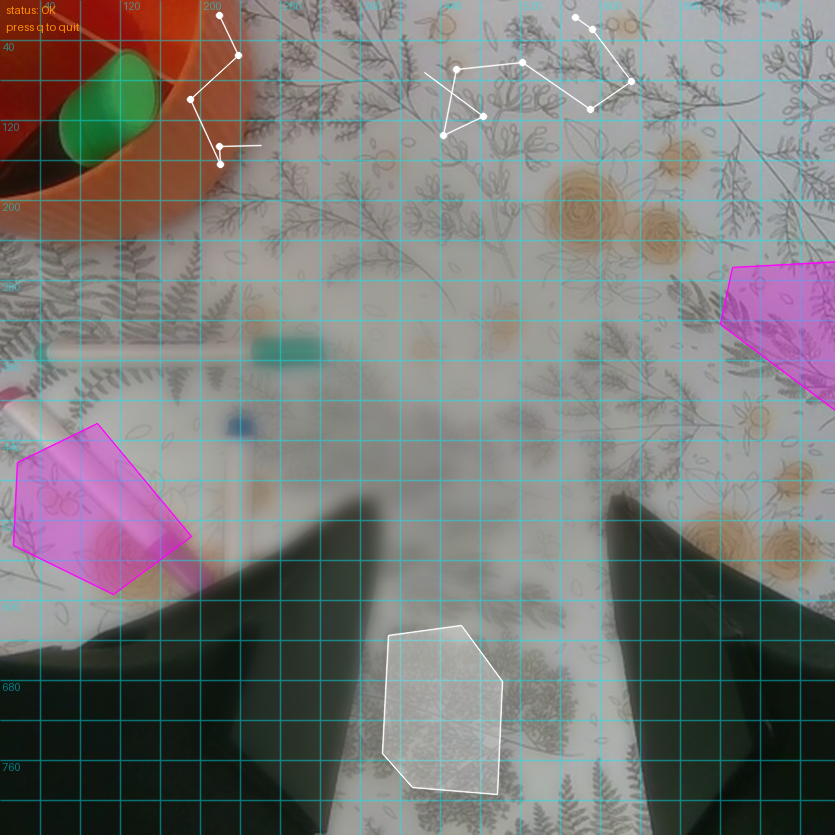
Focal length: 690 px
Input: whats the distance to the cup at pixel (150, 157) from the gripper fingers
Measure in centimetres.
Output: 17.6 cm.
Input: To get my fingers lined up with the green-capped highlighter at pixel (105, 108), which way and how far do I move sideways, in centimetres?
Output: 11.8 cm left.
